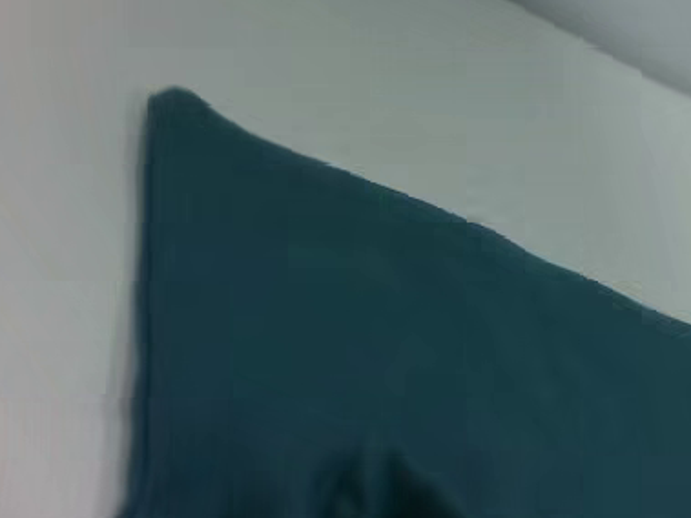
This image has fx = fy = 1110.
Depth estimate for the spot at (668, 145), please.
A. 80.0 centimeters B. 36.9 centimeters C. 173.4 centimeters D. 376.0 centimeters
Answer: A.
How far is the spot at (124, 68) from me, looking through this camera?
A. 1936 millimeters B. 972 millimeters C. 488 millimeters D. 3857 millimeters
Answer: C.
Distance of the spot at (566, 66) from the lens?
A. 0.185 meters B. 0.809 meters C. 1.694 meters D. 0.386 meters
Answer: B.
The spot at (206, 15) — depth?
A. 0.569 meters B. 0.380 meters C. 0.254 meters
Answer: A.
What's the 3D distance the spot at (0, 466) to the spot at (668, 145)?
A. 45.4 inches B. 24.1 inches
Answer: B.
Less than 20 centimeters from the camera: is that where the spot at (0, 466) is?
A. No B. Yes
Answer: A.
